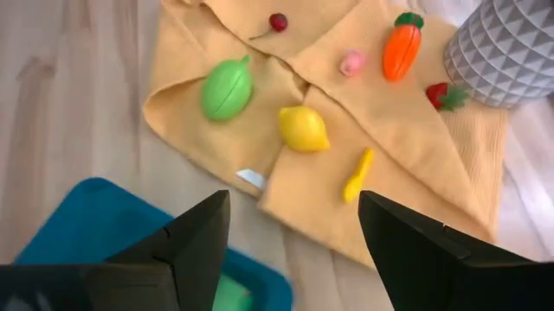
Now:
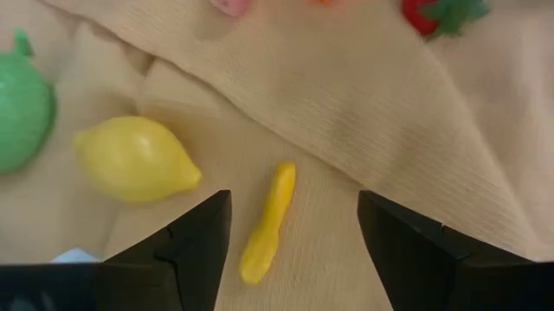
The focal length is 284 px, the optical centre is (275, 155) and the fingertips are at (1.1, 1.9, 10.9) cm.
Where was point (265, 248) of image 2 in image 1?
[356, 186]
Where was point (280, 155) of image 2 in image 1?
[366, 145]
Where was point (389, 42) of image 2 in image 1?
[421, 107]
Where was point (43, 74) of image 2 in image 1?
[251, 75]
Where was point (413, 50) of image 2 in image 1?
[431, 113]
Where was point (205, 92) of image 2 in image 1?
[336, 106]
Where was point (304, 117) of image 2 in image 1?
[381, 129]
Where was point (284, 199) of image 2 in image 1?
[367, 164]
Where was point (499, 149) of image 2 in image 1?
[465, 163]
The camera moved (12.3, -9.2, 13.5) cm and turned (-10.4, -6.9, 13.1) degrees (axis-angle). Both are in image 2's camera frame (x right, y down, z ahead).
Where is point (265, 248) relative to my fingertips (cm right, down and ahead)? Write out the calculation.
Match in image 1: (356, 186)
Lens distortion: small
Corrected for the turn = (356, 186) rotated by (10.4, 6.9, -13.1) degrees = (394, 111)
Disparity in y = 111 - 248 = -137 px
Pixels from centre = 111 - 155 = -44 px
Depth = (focal length * move down - pixels from centre * move ahead) / disparity = (284 * (-9.2) - (-44) * 13.5) / (-137) = (-2612.8 - (-594)) / (-137) = -2018.8 / (-137) = 14.7 cm
Right of the camera = (x - centre x) * depth / focal length = (265 - 275) * 14.7 / 284 = -0.5 cm
Down from the camera = (y - centre y) * depth / focal length = (248 - 155) * 14.7 / 284 = 4.8 cm
Offset = (right, down, depth) - fingertips = (-0.5, 4.8, 14.7) - (1.1, 1.9, 10.9) = (-1.6, 2.9, 3.8) cm
Between the fingers? no
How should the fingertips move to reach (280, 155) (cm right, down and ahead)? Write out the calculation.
Match in image 1: (366, 145)
Lens distortion: small
Corrected for the turn = (366, 145) rotated by (10.4, 6.9, -13.1) degrees = (397, 65)
Disparity in x = 397 - 280 = 117 px
Pixels from centre = 397 - 275 = 122 px
Depth = (focal length * move right - pixels from centre * move ahead) / disparity = (284 * 12.3 - 122 * 13.5) / 117 = (3493.2 - 1647) / 117 = 1846.2 / 117 = 15.8 cm
Right of the camera = (x - centre x) * depth / focal length = (280 - 275) * 15.8 / 284 = 0.3 cm
Down from the camera = (y - centre y) * depth / focal length = (155 - 155) * 15.8 / 284 = 0.0 cm
Offset = (right, down, depth) - fingertips = (0.3, 0.0, 15.8) - (1.1, 1.9, 10.9) = (-0.8, -1.9, 4.9) cm
Between the fingers? no
